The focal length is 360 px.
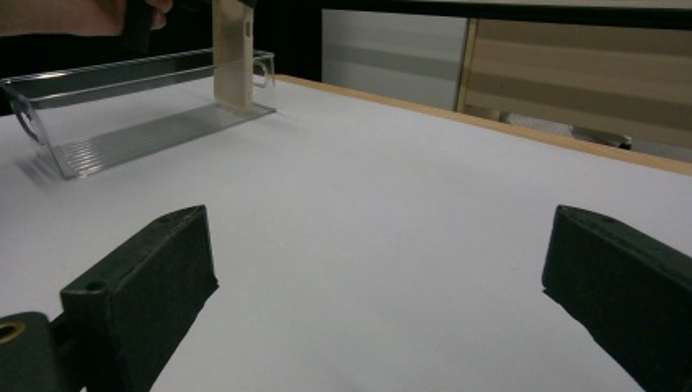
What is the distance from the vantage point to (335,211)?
0.274 meters

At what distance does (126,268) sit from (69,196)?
30.2 centimetres

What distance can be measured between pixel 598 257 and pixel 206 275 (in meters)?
0.092

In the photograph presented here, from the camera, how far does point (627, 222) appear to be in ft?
0.843

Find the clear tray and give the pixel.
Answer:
(123, 123)

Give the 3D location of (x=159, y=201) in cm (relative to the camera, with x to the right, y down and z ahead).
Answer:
(-15.1, 0.5, 28.8)

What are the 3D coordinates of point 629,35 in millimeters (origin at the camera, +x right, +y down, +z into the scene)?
(868, -491, 1077)

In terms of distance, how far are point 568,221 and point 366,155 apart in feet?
0.922

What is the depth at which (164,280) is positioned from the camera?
2.78 inches

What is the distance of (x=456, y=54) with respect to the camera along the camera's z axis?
1410 millimetres

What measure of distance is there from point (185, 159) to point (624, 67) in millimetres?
1349

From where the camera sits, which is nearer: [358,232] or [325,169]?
[358,232]

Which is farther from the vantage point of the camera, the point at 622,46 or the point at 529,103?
the point at 529,103

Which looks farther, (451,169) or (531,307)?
(451,169)

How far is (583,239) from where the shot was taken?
81 mm

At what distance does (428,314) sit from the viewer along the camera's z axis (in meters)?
0.190

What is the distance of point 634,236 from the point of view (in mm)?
75

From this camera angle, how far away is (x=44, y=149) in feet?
1.019
